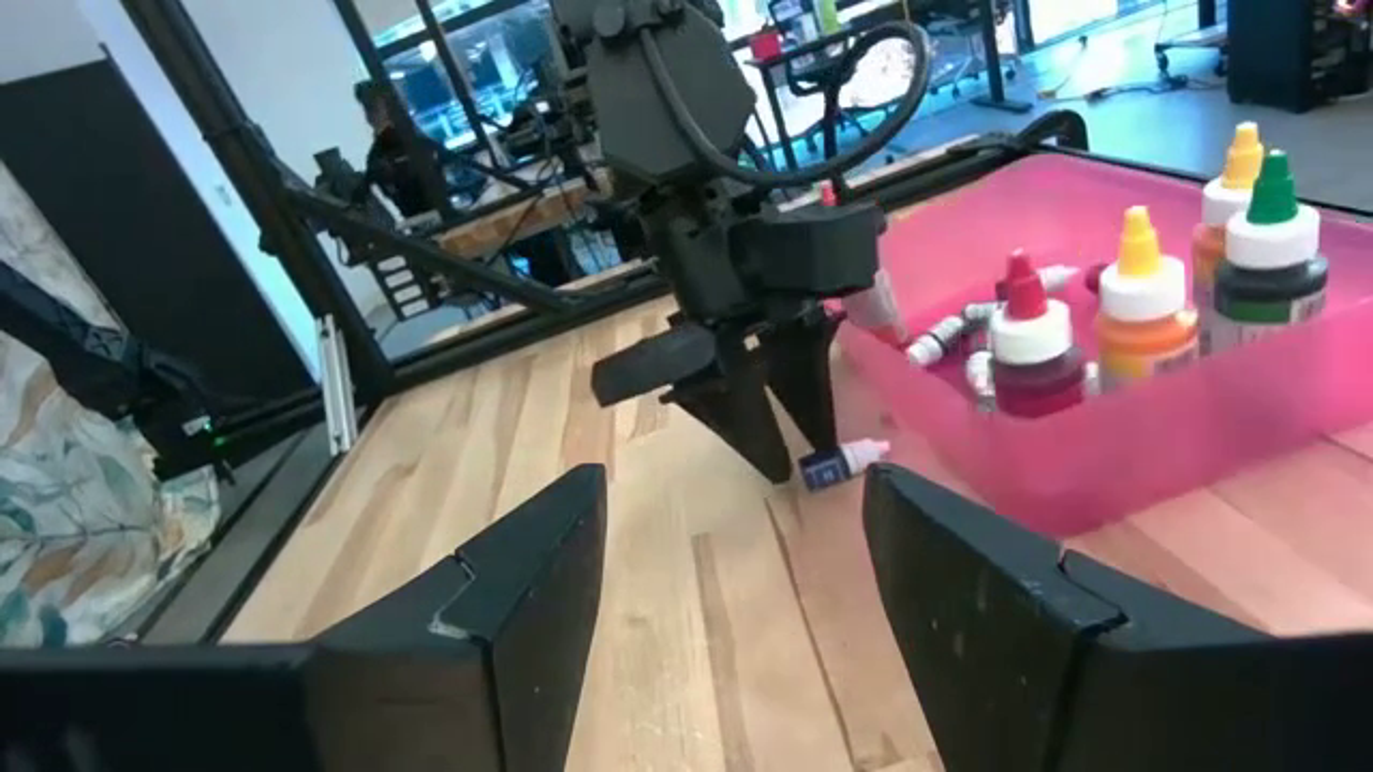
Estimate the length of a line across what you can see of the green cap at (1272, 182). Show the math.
True span ≈ 2.7 cm
Edge pixels: (1272, 153), (1272, 224)
Apparent span = 224 - 153 = 71 px
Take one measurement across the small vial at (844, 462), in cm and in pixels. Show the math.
True span ≈ 5.1 cm
Edge pixels: (803, 476), (889, 447)
Apparent span = √((889 - 803)² + (476 - 447)²) = 91 px
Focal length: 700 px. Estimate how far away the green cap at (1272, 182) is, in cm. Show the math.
Depth = focal length × true span / apparent span = 700 × 2.7 / 71 = 26.6 cm
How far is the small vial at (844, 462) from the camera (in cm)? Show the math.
Depth = focal length × true span / apparent span = 700 × 5.1 / 91 = 39.2 cm
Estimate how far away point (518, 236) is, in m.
1.578
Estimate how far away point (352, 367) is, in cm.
74.9
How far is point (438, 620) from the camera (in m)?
0.060
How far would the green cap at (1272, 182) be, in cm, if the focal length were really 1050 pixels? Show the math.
Depth = focal length × true span / apparent span = 1050 × 2.7 / 71 = 39.9 cm
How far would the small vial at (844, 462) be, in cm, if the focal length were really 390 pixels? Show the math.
Depth = focal length × true span / apparent span = 390 × 5.1 / 91 = 21.9 cm
